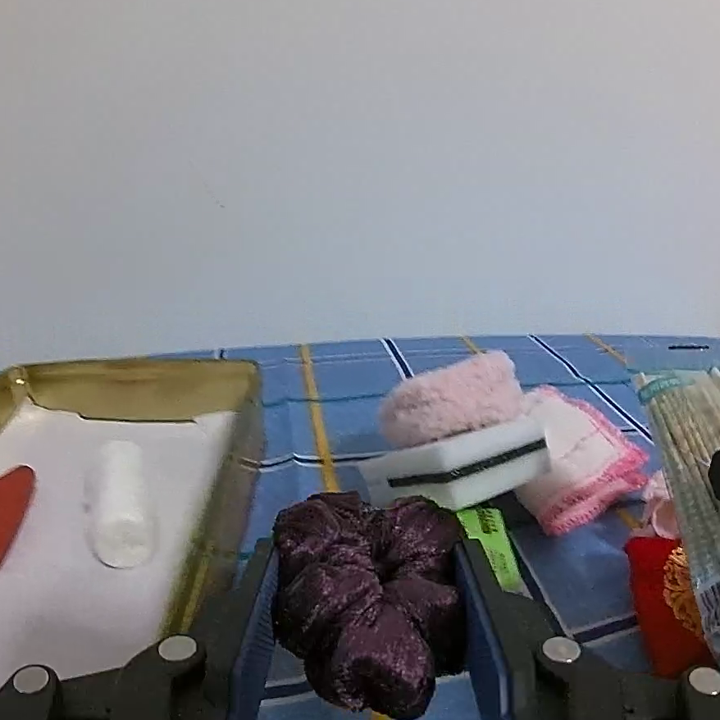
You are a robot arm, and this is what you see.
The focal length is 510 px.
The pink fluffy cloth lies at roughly 0.21 m from the camera.
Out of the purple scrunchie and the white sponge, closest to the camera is the purple scrunchie.
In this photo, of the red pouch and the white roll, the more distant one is the white roll.
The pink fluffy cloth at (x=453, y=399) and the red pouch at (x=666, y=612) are 0.12 m apart.
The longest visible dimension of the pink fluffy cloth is 0.06 m.
